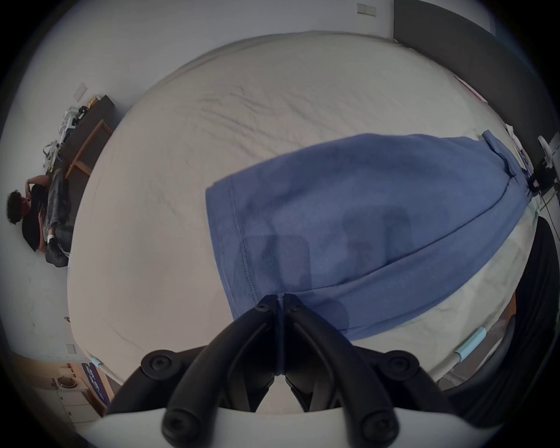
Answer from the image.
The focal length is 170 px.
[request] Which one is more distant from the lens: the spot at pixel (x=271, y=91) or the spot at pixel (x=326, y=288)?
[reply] The spot at pixel (x=271, y=91)
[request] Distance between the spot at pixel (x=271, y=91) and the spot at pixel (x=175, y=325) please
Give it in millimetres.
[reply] Approximately 358 millimetres
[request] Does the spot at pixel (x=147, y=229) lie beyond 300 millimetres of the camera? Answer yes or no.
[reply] No
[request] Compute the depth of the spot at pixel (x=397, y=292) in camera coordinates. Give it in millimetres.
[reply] Approximately 104 millimetres
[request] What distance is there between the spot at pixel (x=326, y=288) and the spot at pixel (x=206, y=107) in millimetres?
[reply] Approximately 353 millimetres
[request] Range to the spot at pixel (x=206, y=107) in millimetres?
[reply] Approximately 248 millimetres
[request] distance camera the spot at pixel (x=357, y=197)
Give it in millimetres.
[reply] Approximately 134 millimetres
